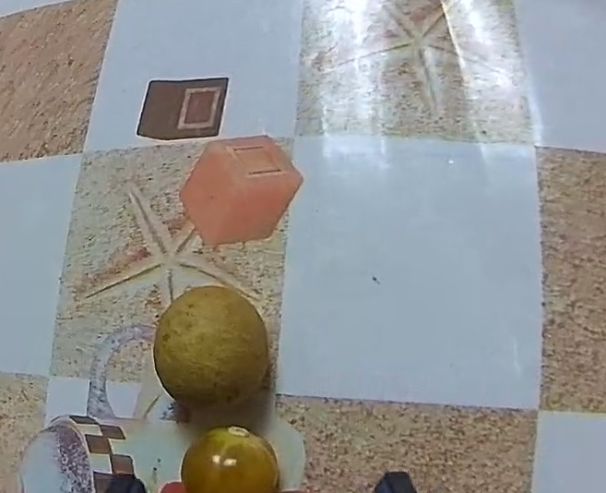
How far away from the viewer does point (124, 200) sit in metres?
0.151

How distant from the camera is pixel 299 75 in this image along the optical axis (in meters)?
0.154

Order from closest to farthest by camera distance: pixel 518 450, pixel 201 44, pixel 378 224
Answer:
pixel 518 450, pixel 378 224, pixel 201 44

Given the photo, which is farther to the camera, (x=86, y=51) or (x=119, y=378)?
(x=86, y=51)

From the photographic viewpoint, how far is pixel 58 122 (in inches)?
6.44

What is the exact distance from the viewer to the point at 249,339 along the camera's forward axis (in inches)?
4.58

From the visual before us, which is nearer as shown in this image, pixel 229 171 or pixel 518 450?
pixel 518 450

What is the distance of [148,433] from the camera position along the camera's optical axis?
13.2 centimetres

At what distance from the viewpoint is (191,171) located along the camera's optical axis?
15.0 cm

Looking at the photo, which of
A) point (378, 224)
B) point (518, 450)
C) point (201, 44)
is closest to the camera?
point (518, 450)

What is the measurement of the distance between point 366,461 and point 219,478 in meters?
0.035

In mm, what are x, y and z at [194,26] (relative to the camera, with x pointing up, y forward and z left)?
(69, 165, 32)

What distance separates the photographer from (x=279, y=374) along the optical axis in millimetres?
131

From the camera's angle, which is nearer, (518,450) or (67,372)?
(518,450)

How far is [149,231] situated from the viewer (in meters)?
0.147

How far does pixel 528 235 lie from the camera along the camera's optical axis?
13.2 centimetres

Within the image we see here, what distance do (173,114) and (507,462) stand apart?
4.97 inches

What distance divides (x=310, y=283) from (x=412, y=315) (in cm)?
2.6

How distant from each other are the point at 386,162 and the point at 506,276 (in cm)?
4.1

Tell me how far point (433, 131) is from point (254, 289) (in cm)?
6.1

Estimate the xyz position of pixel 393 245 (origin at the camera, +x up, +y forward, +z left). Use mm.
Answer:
(1, 136, -22)

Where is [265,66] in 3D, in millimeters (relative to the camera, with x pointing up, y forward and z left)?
(51, 156, 10)

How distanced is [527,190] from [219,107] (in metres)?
0.085
